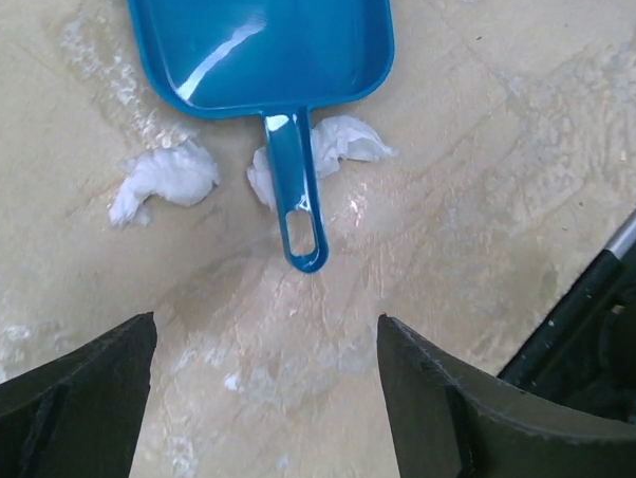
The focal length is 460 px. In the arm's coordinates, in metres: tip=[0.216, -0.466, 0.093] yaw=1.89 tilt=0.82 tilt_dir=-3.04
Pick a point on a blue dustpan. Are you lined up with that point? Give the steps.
Blue dustpan: pixel (272, 56)
Going straight down, the gripper lands at: (235, 292)
Offset right in the picture ≈ 0.016 m
Offset up in the picture ≈ 0.115 m
Picture right, in the arm's axes = (cos(yaw), sin(yaw)) = (cos(1.89), sin(1.89)) = (-0.314, 0.949)
Picture up, in the arm's axes = (-sin(yaw), cos(yaw)) = (-0.949, -0.314)
Move = offset right × picture right + offset up × picture up = 0.016 × (-0.314, 0.949) + 0.115 × (-0.949, -0.314) = (-0.114, -0.021) m
Goal = tip + move = (0.216, -0.466) + (-0.114, -0.021) = (0.102, -0.487) m
Distance to move = √((-0.114)² + (-0.021)²) = 0.116 m
Lined up (within 0.02 m)? 0.116 ≥ 0.02, so no
